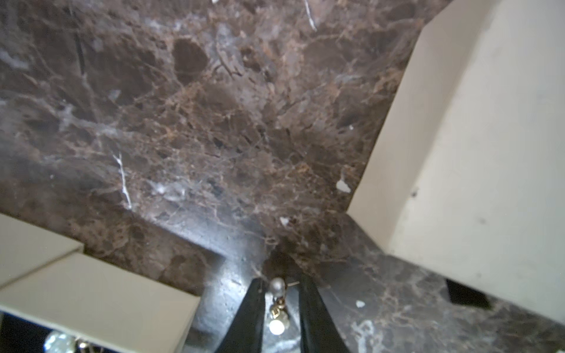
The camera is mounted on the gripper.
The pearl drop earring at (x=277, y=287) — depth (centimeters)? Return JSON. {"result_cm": 9.4}
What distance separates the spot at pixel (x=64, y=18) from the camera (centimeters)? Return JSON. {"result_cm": 8.6}
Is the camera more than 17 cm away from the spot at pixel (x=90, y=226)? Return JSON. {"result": false}
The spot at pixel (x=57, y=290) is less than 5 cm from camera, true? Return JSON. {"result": false}
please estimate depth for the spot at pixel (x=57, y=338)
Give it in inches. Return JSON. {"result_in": 3.2}
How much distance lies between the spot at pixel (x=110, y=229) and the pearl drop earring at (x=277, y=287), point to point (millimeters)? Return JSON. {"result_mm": 87}
